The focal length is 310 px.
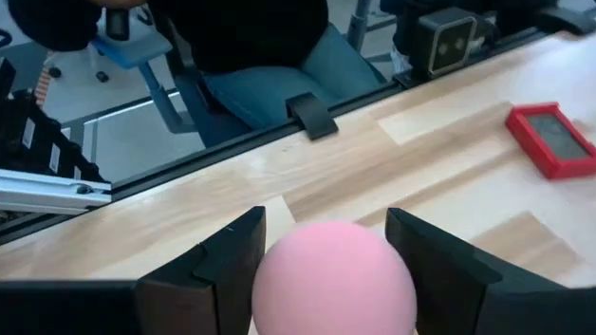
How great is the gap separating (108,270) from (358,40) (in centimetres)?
92.7

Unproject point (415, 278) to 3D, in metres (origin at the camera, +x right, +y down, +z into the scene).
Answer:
(0.032, 0.030, 0.084)

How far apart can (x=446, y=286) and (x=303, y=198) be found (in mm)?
153

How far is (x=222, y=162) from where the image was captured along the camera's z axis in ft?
0.824

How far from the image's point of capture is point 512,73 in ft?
0.950

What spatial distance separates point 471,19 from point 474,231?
0.185 m

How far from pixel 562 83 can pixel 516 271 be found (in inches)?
11.74

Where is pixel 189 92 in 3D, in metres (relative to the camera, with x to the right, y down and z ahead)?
(-0.288, -0.199, 0.819)

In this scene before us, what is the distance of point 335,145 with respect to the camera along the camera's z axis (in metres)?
0.251

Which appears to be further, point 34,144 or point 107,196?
point 34,144

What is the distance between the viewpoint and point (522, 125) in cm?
23.0

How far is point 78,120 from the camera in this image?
1397 mm

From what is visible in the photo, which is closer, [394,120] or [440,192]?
[440,192]

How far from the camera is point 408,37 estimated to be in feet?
0.965

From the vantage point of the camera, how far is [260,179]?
235mm

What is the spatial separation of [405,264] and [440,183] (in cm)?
15.0

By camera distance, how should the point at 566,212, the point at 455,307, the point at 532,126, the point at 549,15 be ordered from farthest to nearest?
the point at 549,15, the point at 532,126, the point at 566,212, the point at 455,307

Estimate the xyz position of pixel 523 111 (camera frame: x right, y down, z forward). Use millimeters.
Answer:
(174, -43, 238)

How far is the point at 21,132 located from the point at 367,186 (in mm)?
363

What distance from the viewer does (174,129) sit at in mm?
815

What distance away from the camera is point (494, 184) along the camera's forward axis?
0.698 ft

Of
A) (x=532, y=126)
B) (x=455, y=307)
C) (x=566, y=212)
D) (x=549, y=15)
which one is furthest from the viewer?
(x=549, y=15)

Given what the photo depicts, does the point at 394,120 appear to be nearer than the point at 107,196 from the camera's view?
No
